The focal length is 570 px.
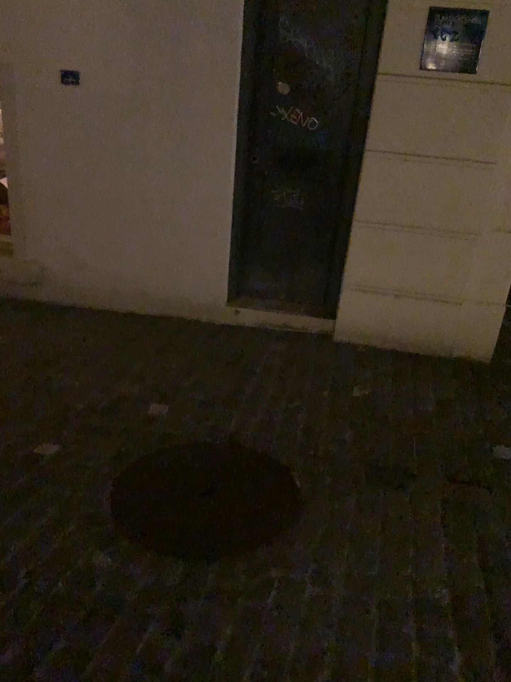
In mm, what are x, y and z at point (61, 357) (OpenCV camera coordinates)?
(-1057, 128, 3104)

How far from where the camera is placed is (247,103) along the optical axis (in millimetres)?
3316

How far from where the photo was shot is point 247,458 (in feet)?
7.77

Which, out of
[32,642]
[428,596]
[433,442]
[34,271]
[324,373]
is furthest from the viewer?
[34,271]

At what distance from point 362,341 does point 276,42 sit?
178 cm

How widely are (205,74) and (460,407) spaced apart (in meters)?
2.22

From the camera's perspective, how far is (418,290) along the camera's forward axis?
3.29 metres

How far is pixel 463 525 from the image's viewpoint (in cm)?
205

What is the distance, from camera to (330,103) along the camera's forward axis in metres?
3.26

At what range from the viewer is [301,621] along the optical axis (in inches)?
62.6

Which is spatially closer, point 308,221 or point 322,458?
point 322,458

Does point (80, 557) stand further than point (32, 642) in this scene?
Yes

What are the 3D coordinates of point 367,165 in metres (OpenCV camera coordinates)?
(0.61, -0.91, 3.07)

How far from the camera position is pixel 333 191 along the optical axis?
11.3 feet

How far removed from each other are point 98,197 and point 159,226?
420mm

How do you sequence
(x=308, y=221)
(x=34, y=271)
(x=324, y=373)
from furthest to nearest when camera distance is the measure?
1. (x=34, y=271)
2. (x=308, y=221)
3. (x=324, y=373)

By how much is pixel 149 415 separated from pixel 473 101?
224 cm

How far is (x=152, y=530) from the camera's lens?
6.27ft

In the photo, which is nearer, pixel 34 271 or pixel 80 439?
pixel 80 439

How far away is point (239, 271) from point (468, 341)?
147cm

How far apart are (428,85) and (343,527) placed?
2.20m

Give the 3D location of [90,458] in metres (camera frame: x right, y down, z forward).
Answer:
(-0.66, 0.50, 2.28)

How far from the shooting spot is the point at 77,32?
124 inches
